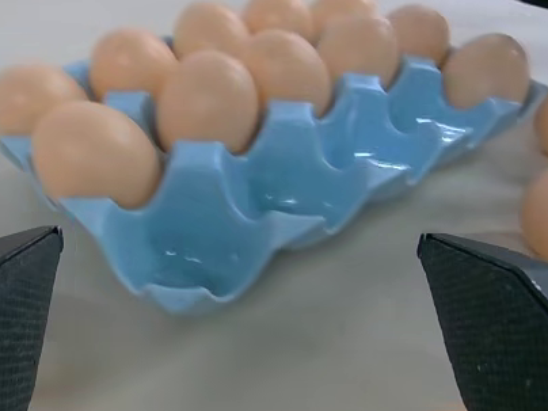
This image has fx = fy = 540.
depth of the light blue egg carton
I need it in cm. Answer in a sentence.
I'd say 17.7cm.
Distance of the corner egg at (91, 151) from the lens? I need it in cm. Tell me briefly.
Approximately 16.9cm.
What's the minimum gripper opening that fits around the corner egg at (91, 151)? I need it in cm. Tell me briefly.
The corner egg at (91, 151): about 4.3cm.
